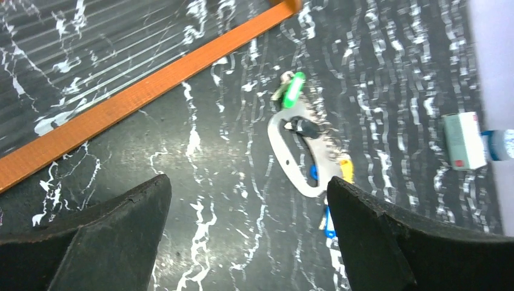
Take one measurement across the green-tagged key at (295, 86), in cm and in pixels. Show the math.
Actual size ≈ 5.0 cm
Endpoints: (286, 108), (302, 72)
Apparent size = √((302 - 286)² + (108 - 72)²) = 39 px
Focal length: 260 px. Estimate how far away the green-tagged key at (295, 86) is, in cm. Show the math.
Distance from the camera = focal length × actual size / apparent size = 260 × 5.0 / 39 = 33.3 cm
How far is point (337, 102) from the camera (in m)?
0.398
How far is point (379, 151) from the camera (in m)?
0.429
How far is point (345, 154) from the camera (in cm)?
39.2
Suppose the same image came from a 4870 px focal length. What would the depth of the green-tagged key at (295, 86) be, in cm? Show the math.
Distance from the camera = focal length × actual size / apparent size = 4870 × 5.0 / 39 = 624.4 cm
